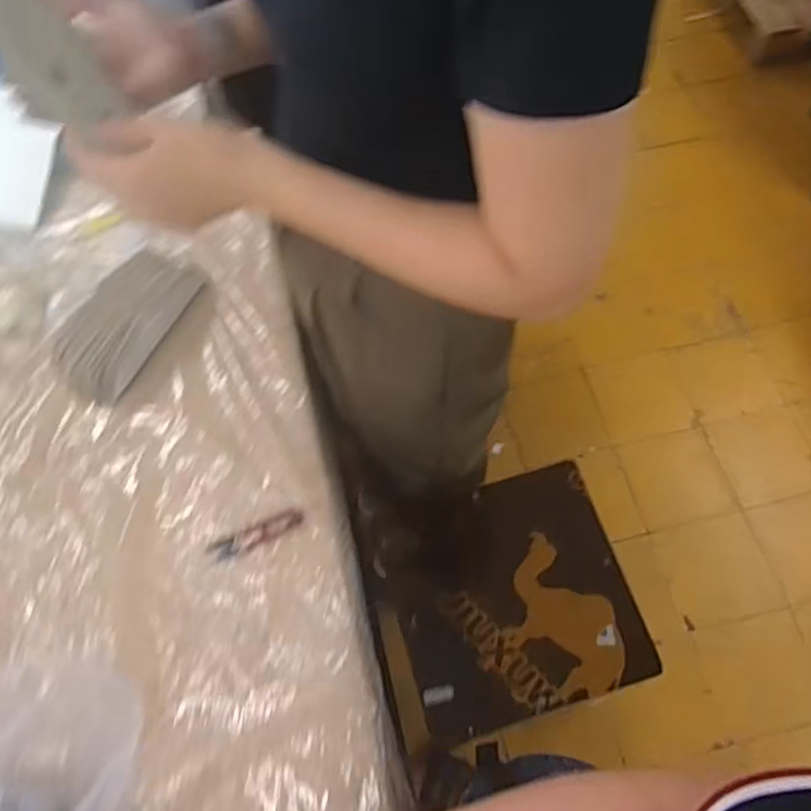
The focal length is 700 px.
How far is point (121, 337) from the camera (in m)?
0.780
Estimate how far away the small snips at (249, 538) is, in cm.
71.8
